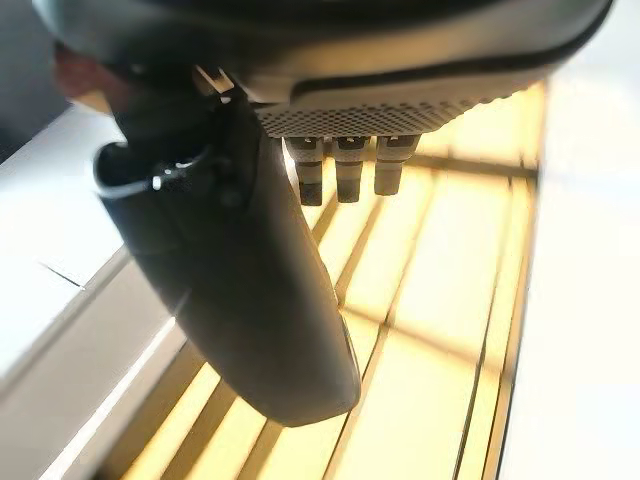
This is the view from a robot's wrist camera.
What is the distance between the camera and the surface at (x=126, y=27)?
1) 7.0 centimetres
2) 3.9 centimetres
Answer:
2
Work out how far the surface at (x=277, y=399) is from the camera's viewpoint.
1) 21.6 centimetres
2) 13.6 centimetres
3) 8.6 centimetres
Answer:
3
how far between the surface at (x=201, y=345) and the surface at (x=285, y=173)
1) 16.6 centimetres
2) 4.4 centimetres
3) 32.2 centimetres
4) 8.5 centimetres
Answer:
2
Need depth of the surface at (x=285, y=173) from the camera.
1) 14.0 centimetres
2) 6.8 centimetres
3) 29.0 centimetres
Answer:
2
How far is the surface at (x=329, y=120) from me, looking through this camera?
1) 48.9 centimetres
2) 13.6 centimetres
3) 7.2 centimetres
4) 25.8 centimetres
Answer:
3
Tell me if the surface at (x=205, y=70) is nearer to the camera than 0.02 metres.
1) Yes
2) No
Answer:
2
